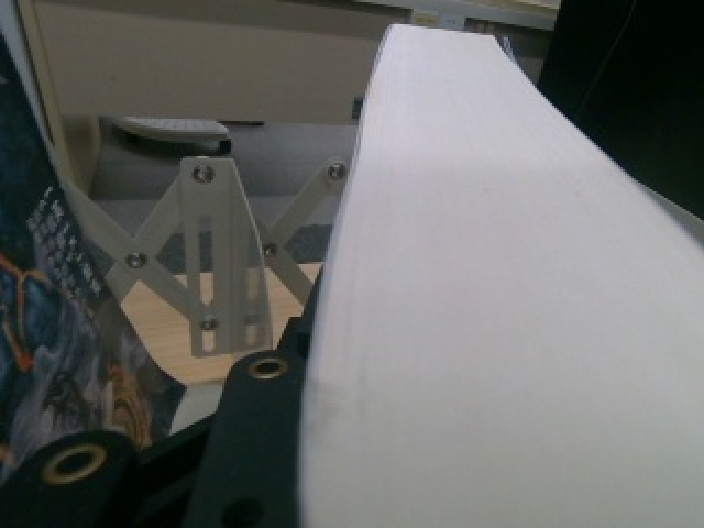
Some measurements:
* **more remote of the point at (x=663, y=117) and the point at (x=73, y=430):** The point at (x=663, y=117).
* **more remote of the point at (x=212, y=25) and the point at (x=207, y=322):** The point at (x=212, y=25).
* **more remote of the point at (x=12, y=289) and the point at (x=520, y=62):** The point at (x=520, y=62).
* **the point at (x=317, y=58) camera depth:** 1.36 metres.
